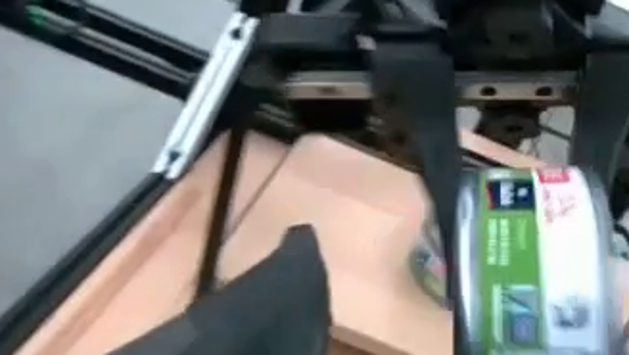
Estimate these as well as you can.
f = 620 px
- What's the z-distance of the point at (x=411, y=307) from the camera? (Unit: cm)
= 41.6
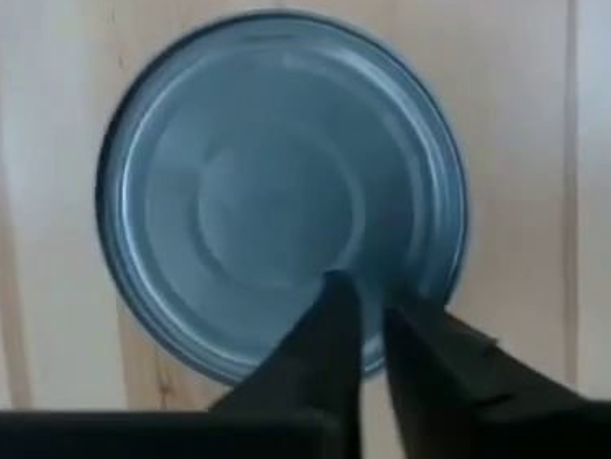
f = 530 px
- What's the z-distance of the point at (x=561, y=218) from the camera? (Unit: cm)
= 13.1
